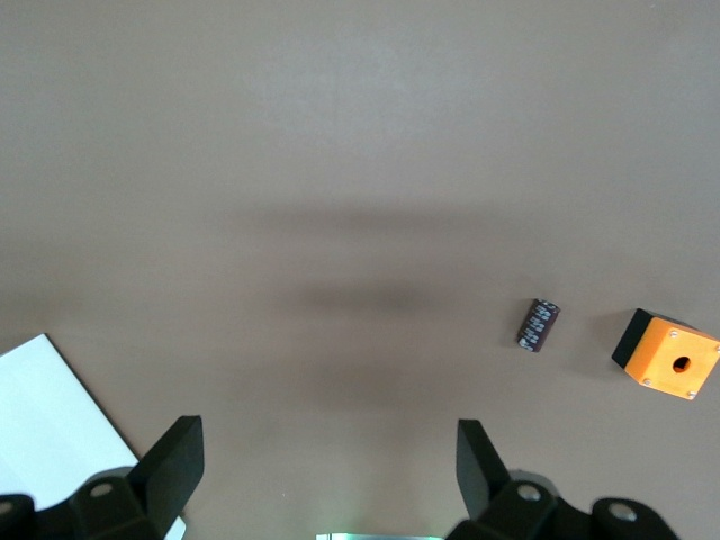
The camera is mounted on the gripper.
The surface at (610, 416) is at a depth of 59.7 cm.
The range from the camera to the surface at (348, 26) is 46.1 cm.
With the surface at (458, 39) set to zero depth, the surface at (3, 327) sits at 10.4 cm.
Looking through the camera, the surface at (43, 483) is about 48.5 cm away.
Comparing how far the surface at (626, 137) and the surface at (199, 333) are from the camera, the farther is the surface at (199, 333).
